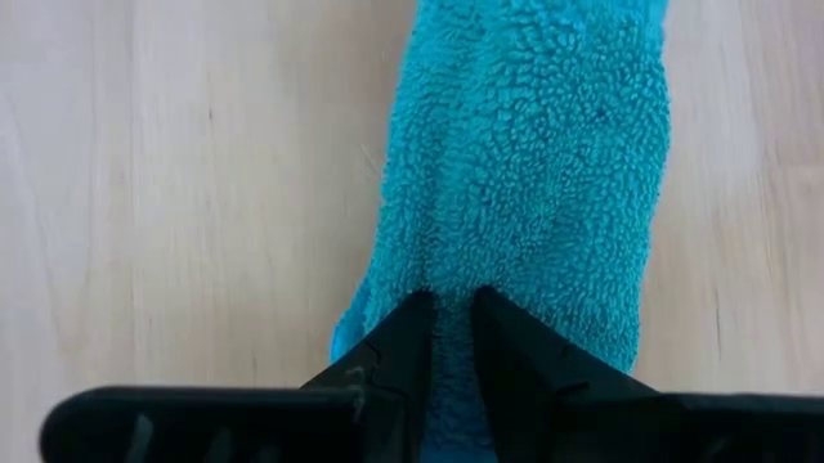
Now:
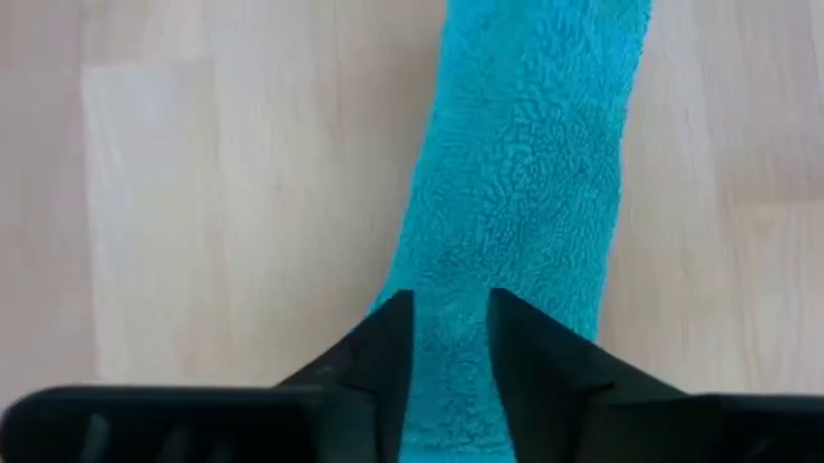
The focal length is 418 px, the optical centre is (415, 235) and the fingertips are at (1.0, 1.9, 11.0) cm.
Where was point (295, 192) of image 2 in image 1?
[232, 129]
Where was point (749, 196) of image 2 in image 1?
[796, 153]
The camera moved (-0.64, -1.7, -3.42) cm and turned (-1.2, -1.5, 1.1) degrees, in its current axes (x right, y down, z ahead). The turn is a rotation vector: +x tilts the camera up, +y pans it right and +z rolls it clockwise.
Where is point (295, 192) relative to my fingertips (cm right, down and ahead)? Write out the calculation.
Same point in image 1: (232, 129)
Lens distortion: small
Without the rotation = (232, 129) rotated by (1.2, 1.5, -1.1) degrees = (242, 124)
Parallax in y = 124 - 192 = -68 px
Pixels from centre = 124 - 235 = -111 px
Depth = (focal length × move down - pixels from centre × move ahead) / parallax = (418 × (-1.7) - (-111) × (-3.42)) / (-68) = (-710.6 - 379.62) / (-68) = -1090.22 / (-68) = 16.0 cm
Right of the camera = (x - centre x) × depth / focal length = (295 - 415) × 16.0 / 418 = -4.6 cm
Down from the camera = (y - centre y) × depth / focal length = (192 - 235) × 16.0 / 418 = -1.6 cm
From the fingertips = (right, down, depth) - fingertips = (-4.6, -1.6, 16.0) - (1.0, 1.9, 11.0) = (-5.6, -3.5, 5.0) cm
Is that point where the fingertips would close? no
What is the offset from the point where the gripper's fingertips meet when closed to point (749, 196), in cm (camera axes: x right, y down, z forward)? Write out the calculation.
Same point in image 1: (796, 153)
Lens distortion: small
Without the rotation = (796, 153) rotated by (1.2, 1.5, -1.1) degrees = (817, 134)
Parallax in x = 817 - 749 = 68 px
Pixels from centre = 817 - 415 = 402 px
Depth = (focal length × move right - pixels from centre × move ahead) / parallax = (418 × (-0.64) - 402 × (-3.42)) / 68 = (-267.52 - (-1374.84)) / 68 = 1107.32 / 68 = 16.3 cm
Right of the camera ≈ 13.2 cm
Down from the camera ≈ -1.6 cm
From the fingertips = (right, down, depth) - fingertips = (13.2, -1.6, 16.3) - (1.0, 1.9, 11.0) = (12.2, -3.5, 5.3) cm
Is that point where the fingertips would close? no
